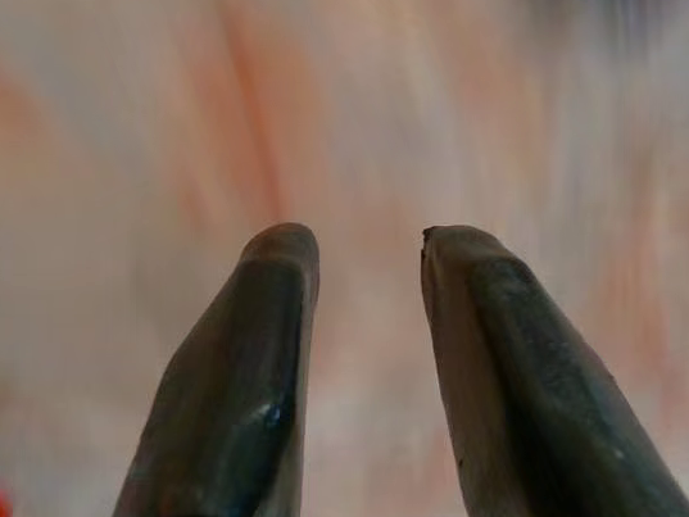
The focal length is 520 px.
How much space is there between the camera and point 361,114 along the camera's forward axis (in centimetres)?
14.1

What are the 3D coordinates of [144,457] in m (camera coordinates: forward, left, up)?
(0.058, 0.022, -0.022)

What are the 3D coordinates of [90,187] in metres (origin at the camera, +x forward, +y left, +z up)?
(0.137, 0.068, 0.019)

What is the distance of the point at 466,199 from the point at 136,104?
0.105 metres

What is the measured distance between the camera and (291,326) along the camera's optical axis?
2.56 inches

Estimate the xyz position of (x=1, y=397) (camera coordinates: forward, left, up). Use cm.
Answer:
(19.2, 12.6, -5.1)

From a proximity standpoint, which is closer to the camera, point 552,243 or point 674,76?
point 674,76

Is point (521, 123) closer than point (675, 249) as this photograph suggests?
Yes

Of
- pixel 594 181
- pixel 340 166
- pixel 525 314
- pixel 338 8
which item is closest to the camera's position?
pixel 525 314

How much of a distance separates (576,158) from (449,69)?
0.206ft

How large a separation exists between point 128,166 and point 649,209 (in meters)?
0.189

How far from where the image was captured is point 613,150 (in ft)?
0.567

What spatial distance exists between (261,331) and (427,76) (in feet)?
0.324

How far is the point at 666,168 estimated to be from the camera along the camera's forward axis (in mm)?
186

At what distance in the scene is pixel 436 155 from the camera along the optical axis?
156mm

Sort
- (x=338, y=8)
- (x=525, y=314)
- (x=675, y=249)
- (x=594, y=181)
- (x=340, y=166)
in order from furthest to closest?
(x=675, y=249) > (x=594, y=181) > (x=340, y=166) > (x=338, y=8) > (x=525, y=314)

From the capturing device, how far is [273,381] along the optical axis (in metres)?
0.059

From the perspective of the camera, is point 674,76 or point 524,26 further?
point 674,76

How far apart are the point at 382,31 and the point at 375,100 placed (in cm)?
1.9

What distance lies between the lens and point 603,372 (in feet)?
0.201

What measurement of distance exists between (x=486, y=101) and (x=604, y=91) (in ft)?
0.125

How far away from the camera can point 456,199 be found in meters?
0.171

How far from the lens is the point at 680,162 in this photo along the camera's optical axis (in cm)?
18.6
